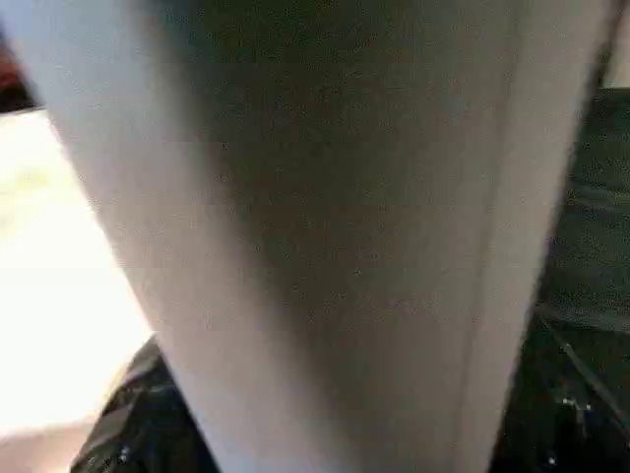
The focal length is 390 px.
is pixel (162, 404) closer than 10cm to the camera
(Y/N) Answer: Y.
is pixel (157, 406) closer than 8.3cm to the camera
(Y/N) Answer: Y.
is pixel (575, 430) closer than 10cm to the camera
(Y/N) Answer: Y.
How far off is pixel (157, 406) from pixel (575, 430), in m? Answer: 0.063m.
